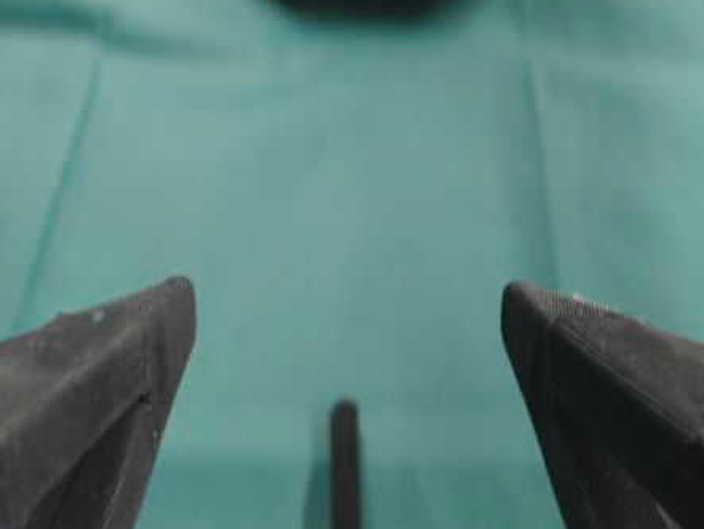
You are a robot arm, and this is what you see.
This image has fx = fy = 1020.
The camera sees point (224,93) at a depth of 54 cm.
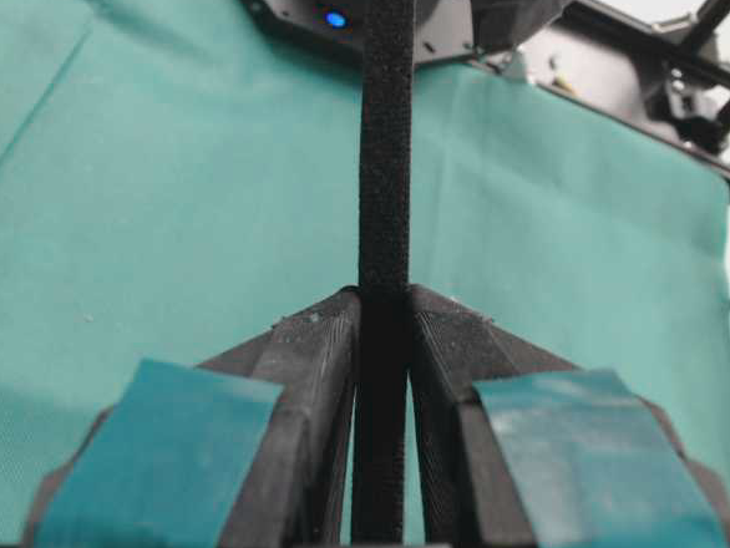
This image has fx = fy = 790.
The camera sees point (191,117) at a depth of 47 cm.
